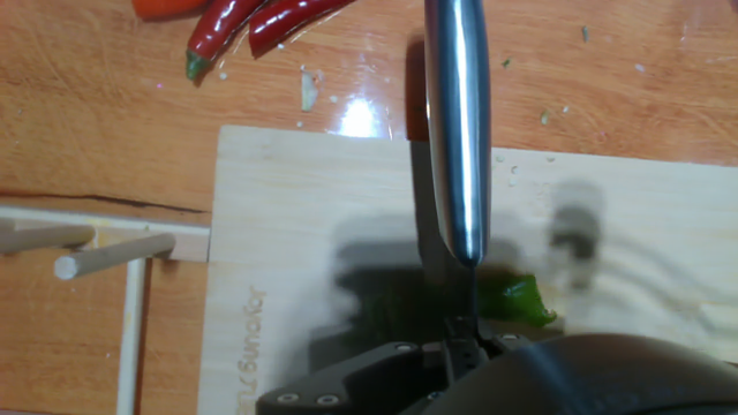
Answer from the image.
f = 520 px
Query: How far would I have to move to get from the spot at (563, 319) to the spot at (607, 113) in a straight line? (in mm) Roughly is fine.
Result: 118
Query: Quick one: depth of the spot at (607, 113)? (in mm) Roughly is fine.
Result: 296
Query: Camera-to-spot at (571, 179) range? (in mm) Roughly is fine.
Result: 285
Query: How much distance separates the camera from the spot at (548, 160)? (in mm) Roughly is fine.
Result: 286
